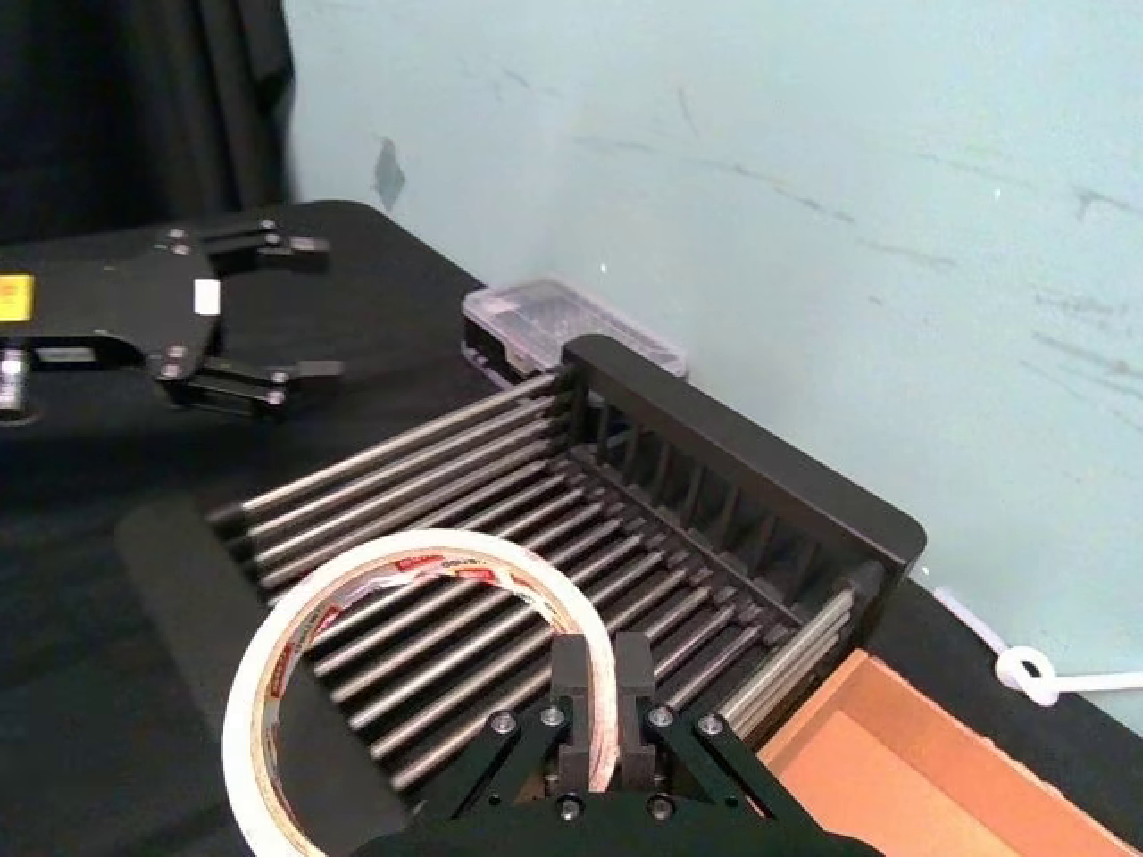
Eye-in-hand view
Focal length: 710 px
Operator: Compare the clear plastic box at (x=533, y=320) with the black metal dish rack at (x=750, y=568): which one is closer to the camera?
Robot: Going with the black metal dish rack.
